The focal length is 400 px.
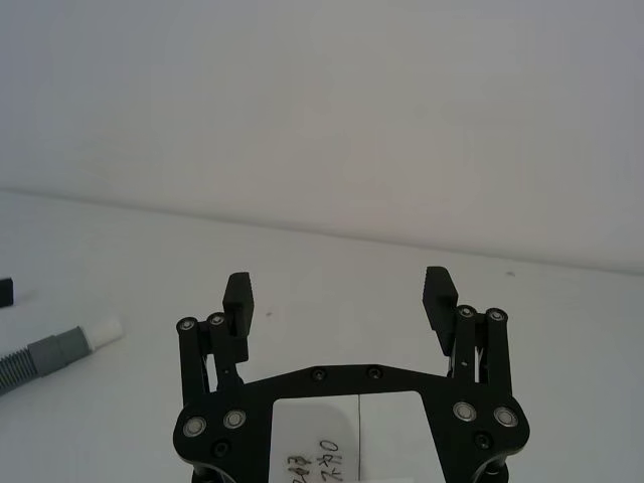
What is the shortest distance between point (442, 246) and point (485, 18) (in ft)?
0.819

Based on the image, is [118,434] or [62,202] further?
[62,202]

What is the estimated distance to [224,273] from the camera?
0.415 m

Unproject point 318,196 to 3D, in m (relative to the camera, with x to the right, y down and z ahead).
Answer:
(-0.007, -0.055, 0.489)

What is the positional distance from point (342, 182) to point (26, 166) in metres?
0.426

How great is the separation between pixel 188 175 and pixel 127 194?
3.87 inches

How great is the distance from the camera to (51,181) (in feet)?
1.751

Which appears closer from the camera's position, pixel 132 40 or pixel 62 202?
pixel 132 40

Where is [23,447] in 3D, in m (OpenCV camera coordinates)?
(-0.195, 0.134, 0.255)

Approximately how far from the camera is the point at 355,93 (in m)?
0.417

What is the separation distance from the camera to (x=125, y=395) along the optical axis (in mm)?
288

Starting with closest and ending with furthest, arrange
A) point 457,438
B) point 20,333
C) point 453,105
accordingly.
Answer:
point 457,438, point 20,333, point 453,105

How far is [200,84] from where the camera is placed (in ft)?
1.442

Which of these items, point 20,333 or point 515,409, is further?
point 20,333

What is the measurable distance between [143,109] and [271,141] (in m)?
0.157

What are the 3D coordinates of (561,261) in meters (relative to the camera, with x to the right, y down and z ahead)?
(0.291, 0.024, 0.480)

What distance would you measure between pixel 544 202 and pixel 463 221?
0.298ft

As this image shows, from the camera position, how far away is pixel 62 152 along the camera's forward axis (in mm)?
509

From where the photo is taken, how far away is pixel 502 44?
1.223 ft

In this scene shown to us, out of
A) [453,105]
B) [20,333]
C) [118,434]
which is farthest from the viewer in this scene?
[453,105]

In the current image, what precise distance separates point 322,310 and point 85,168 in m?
0.380

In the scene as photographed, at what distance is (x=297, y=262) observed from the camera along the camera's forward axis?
1.444ft

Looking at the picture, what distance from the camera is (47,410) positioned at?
0.276m
